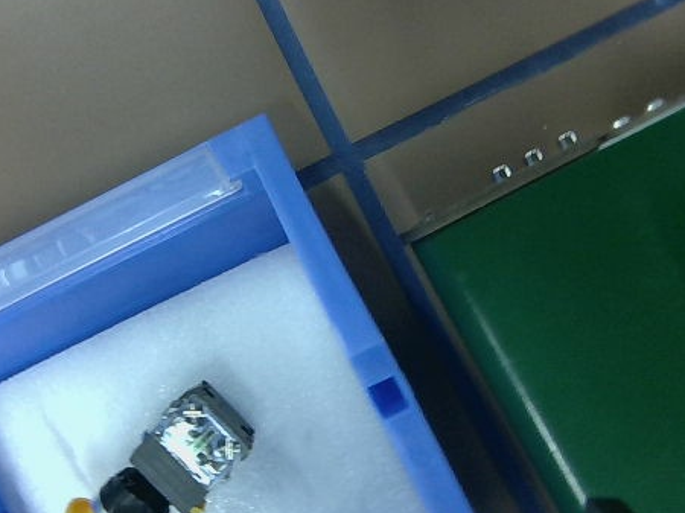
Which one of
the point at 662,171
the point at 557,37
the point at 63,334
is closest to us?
the point at 662,171

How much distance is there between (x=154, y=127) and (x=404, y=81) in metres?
0.12

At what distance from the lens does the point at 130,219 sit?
26.1 centimetres

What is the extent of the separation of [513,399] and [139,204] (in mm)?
160

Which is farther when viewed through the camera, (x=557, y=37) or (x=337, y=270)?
(x=557, y=37)

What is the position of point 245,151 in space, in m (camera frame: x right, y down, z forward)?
(-0.036, -0.039, 0.259)

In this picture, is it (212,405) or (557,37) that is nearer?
(212,405)

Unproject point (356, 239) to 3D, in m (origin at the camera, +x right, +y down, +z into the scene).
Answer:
(0.007, -0.008, 0.329)

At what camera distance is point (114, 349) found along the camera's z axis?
30.2 centimetres

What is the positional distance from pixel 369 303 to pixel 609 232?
0.371ft

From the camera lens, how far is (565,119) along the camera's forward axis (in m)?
0.33

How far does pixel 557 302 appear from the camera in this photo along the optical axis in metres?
0.26

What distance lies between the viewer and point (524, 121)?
0.33 meters

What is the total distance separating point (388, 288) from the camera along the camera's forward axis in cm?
32.9

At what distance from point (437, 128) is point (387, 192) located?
37 millimetres

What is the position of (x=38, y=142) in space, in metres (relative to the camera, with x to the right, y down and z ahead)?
(-0.144, -0.054, 0.329)

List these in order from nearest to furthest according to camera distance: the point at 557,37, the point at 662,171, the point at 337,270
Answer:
1. the point at 337,270
2. the point at 662,171
3. the point at 557,37

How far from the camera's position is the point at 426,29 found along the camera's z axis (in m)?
0.33

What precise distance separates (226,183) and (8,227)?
0.456 feet

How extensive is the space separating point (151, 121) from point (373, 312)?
0.14 meters

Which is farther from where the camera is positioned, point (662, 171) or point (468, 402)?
point (468, 402)

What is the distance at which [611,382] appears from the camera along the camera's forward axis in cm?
26.5

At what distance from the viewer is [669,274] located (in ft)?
0.86
